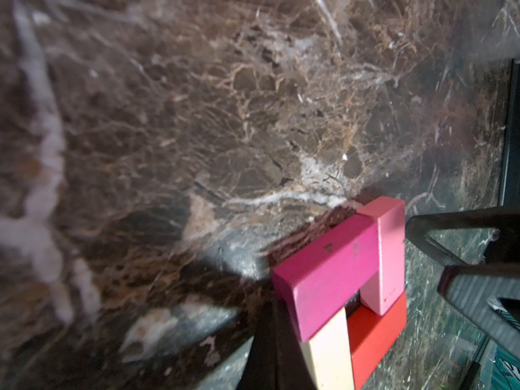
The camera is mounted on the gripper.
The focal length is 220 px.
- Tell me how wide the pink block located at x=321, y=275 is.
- 3.2 cm
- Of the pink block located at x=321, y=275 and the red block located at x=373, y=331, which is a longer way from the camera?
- the red block
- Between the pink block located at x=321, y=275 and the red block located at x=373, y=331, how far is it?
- 6.7 cm
